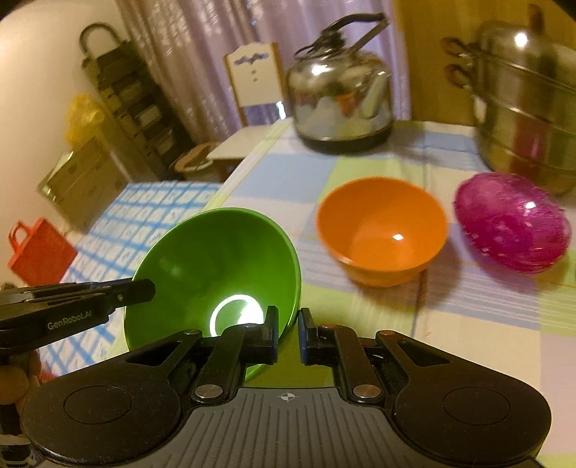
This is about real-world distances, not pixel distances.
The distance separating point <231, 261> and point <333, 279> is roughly 6.1 inches.
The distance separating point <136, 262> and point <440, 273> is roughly 37.8 inches.
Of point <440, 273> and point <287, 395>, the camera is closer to point <287, 395>.
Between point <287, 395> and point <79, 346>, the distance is 41.1 inches.
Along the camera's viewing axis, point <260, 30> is 45.3 inches out.
